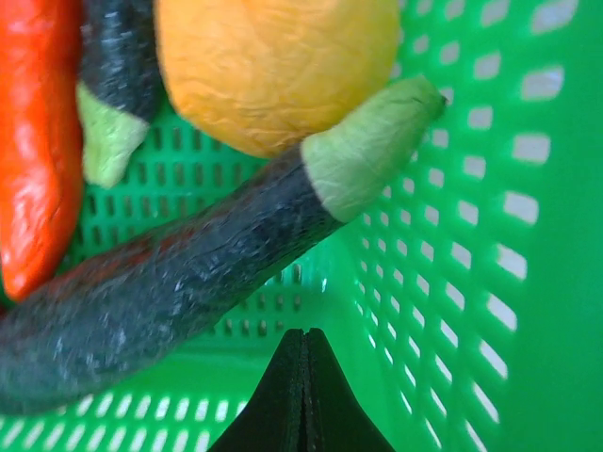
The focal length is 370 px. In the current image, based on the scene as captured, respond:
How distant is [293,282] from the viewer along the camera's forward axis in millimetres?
129

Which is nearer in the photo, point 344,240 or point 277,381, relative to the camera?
point 277,381

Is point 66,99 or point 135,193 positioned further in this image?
point 135,193

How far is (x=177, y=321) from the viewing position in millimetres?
84

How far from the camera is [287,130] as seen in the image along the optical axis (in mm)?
89

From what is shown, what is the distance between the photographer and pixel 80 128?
0.108 meters

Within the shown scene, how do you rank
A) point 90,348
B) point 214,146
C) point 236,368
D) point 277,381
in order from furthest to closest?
point 236,368
point 214,146
point 90,348
point 277,381

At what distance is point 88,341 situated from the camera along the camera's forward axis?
0.087 m

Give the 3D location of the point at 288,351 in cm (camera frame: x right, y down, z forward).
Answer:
(-0.2, 2.7, 7.7)

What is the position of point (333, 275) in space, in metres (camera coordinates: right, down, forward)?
(0.012, 0.018, 0.129)

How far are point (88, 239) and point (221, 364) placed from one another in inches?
2.63

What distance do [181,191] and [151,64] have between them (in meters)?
0.041

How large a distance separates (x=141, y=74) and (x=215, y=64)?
2.7cm

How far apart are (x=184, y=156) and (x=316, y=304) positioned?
6.8cm

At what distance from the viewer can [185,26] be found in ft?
0.261

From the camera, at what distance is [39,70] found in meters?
0.093

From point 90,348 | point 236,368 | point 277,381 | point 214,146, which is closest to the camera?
point 277,381

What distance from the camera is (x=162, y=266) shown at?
82 mm

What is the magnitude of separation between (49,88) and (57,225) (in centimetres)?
3.8

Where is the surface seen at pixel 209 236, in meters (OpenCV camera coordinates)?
(-0.019, 0.003, 0.080)

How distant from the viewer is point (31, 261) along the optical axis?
0.348ft

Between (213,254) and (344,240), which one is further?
(344,240)
